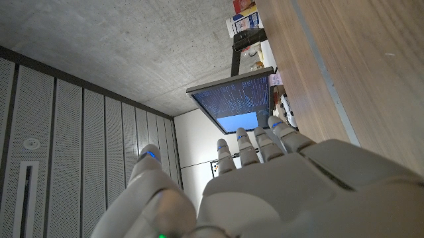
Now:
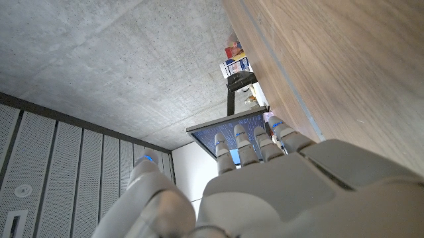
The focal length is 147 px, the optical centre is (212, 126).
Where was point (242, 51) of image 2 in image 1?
[253, 4]
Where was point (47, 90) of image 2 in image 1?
[39, 43]
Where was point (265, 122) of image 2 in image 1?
[271, 86]
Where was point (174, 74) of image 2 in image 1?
[175, 31]
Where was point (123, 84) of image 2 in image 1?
[120, 41]
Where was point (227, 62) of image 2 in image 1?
[235, 18]
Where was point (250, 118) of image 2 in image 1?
[254, 79]
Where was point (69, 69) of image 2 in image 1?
[59, 18]
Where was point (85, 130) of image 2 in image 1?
[86, 90]
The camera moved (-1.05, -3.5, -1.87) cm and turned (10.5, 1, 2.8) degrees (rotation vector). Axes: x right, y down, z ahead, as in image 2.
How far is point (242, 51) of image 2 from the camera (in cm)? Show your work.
Match in image 1: (253, 4)
Lens distortion: small, but non-square pixels can throw off triangulation
Depth ≈ 107.4 cm
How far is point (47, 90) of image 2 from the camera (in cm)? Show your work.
Match in image 1: (39, 43)
Lens distortion: small, but non-square pixels can throw off triangulation
Depth ≈ 111.1 cm
